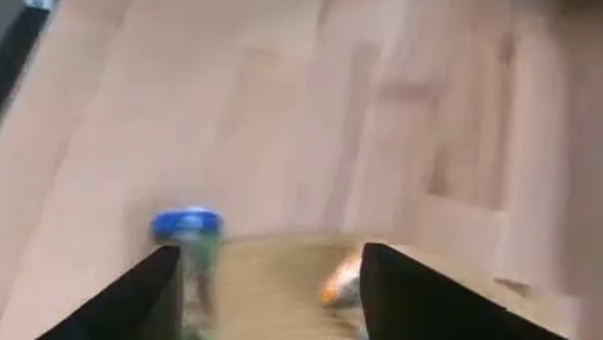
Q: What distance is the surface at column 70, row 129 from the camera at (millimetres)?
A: about 331 mm
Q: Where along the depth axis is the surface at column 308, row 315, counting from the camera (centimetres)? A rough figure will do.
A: about 30 cm
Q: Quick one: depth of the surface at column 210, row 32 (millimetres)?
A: about 369 mm
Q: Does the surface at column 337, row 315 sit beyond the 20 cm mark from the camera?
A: yep
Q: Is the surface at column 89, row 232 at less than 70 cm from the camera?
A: yep
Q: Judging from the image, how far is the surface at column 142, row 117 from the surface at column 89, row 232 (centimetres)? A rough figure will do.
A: about 8 cm
